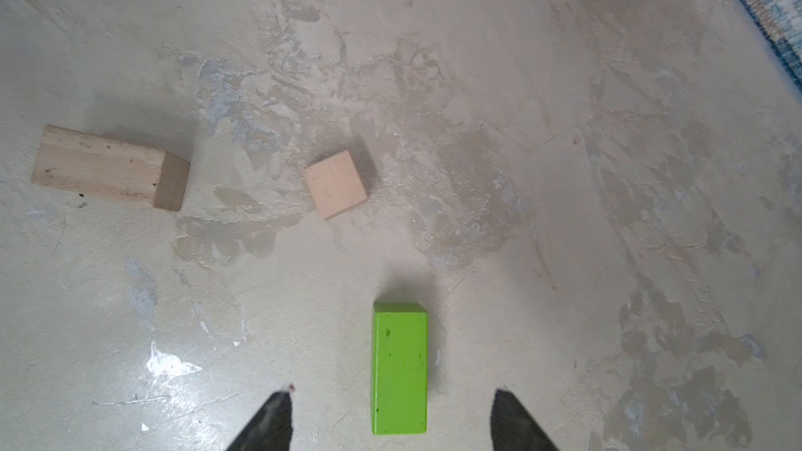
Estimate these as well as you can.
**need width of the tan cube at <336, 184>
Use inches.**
My estimate is 1.2in.

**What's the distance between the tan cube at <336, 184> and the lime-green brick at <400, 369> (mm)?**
About 102mm.

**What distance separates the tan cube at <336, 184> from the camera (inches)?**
About 8.0in.

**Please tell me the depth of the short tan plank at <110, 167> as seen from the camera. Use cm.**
About 18.1cm from the camera.

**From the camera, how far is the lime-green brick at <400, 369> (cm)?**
Roughly 19.3cm from the viewpoint.

